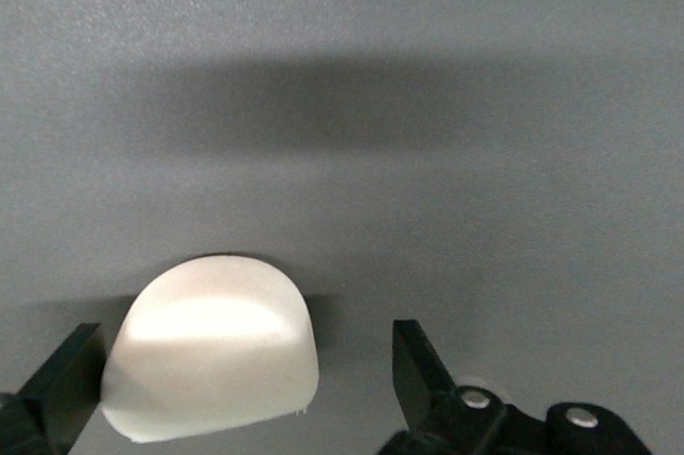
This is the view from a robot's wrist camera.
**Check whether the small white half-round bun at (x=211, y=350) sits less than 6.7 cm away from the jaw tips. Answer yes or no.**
yes

